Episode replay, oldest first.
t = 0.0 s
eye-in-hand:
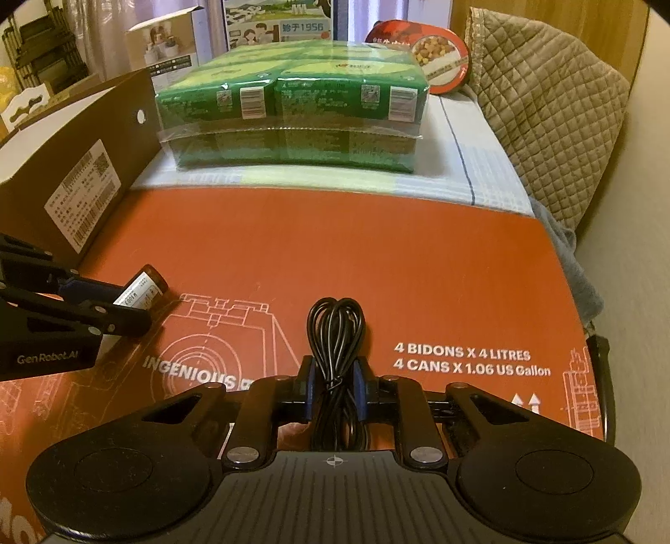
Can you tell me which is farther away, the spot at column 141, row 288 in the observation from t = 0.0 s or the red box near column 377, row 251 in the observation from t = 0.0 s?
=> red box near column 377, row 251 in the observation from t = 0.0 s
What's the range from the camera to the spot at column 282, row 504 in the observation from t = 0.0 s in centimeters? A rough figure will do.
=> 4
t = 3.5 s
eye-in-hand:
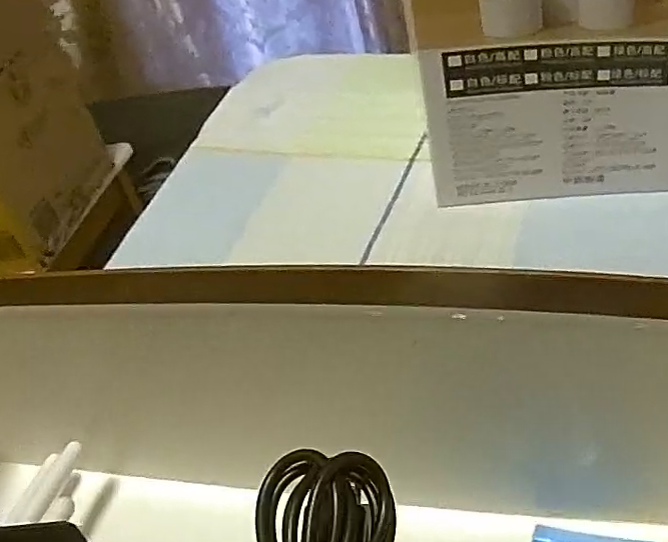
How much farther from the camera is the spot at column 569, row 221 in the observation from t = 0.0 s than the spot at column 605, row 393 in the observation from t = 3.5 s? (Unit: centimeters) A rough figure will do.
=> 43
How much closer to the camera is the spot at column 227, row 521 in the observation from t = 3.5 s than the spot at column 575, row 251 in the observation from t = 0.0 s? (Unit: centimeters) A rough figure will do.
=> 45
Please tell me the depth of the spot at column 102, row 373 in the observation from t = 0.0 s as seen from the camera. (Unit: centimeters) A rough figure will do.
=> 17
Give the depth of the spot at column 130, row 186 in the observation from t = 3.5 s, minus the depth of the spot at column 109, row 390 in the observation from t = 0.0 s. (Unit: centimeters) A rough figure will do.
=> 112
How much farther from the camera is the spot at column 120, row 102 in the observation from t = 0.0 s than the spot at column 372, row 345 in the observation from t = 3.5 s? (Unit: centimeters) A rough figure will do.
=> 4
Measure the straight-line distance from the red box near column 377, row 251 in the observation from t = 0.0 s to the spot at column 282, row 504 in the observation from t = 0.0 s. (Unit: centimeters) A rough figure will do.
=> 20
